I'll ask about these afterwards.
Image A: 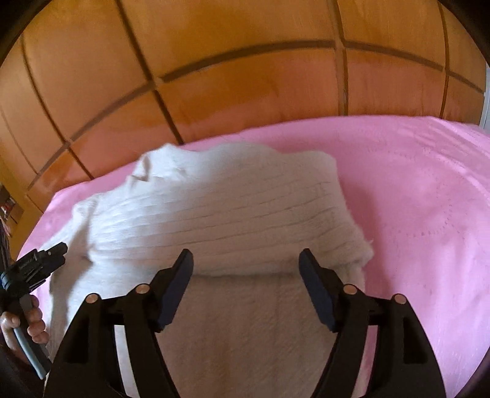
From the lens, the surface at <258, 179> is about 19.6 cm away.
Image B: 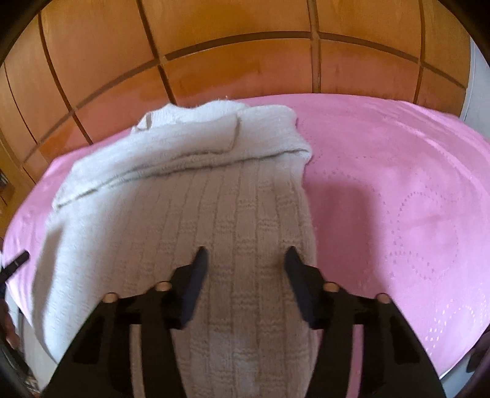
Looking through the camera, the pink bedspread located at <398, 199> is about 14.7 cm away.
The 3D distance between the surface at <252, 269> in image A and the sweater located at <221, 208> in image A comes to 7.5 cm.
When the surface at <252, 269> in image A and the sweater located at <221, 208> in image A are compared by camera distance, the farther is the sweater located at <221, 208> in image A.
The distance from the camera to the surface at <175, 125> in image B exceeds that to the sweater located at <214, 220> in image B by 11.9 cm.
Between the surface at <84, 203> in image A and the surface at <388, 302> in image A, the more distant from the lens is the surface at <84, 203> in image A.
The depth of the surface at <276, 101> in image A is 33.7 cm.
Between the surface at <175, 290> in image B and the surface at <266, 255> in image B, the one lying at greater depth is the surface at <266, 255> in image B.
